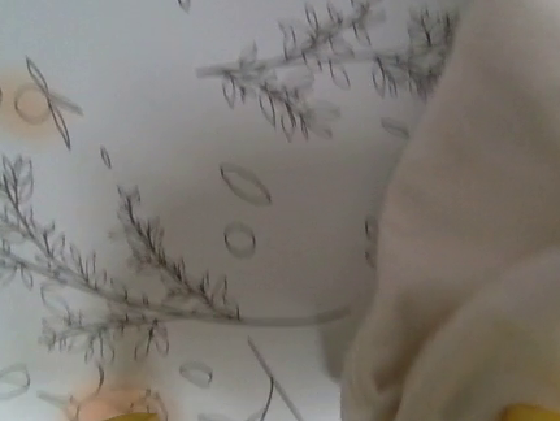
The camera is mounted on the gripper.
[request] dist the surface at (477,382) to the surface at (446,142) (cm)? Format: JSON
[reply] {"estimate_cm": 4.7}
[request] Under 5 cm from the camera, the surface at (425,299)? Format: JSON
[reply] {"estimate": false}
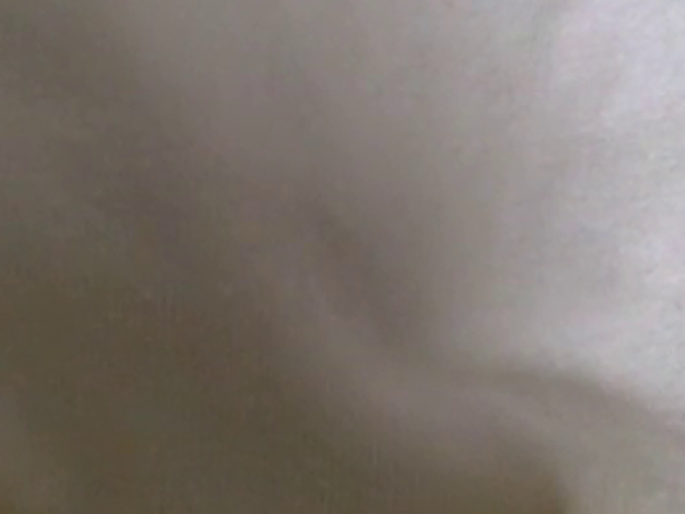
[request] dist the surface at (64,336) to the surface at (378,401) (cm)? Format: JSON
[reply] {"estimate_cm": 2.8}
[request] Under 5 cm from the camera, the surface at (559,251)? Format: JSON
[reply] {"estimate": false}
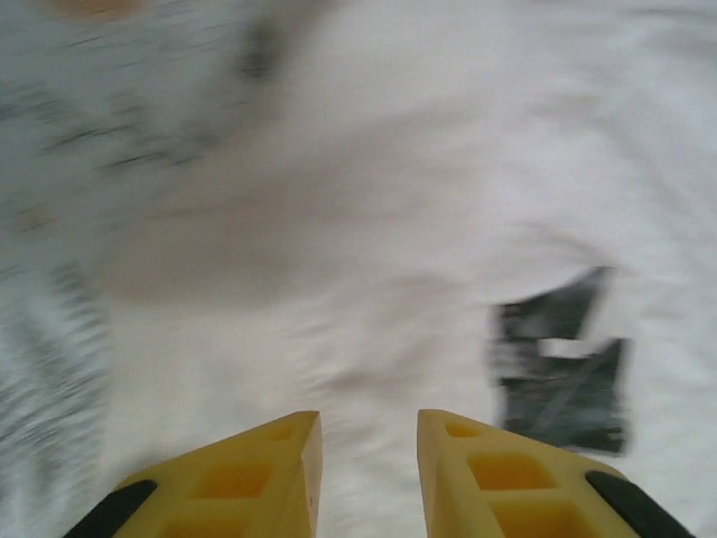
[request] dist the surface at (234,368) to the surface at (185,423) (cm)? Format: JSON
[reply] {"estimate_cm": 2.5}
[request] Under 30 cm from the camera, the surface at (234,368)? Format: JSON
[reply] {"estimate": true}
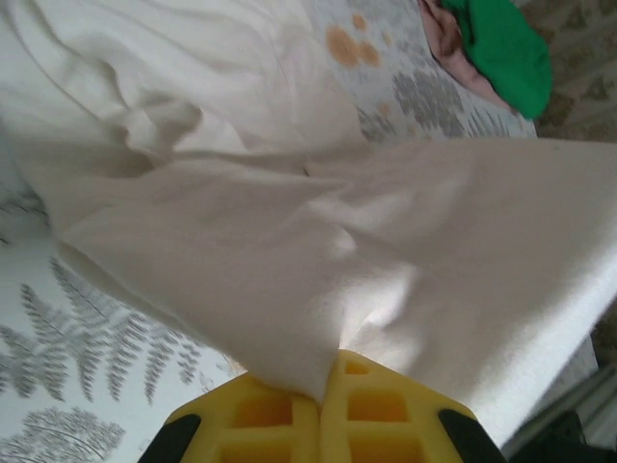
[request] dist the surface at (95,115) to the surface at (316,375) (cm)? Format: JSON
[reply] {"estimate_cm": 21.3}
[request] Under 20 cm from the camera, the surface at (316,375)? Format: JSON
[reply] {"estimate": true}
